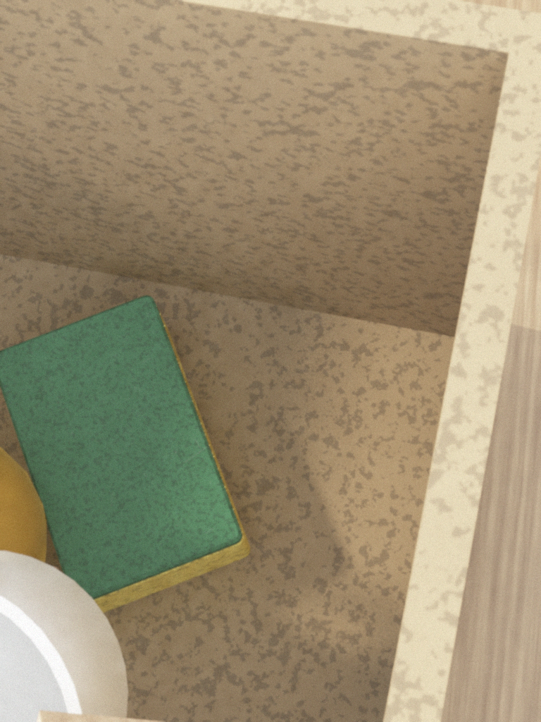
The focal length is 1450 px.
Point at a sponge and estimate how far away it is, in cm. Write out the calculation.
Location: (120, 455)
Edges: (68, 324), (167, 587)
Size in the image = √((167 − 68)² + (587 − 324)²) = 281 px
Actual size ≈ 9.5 cm
Distance = focal length × actual size ÷ size in the image = 1450 × 9.5 ÷ 281 = 49.0 cm
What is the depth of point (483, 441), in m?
0.291
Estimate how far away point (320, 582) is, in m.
0.502
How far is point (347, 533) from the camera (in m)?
0.506
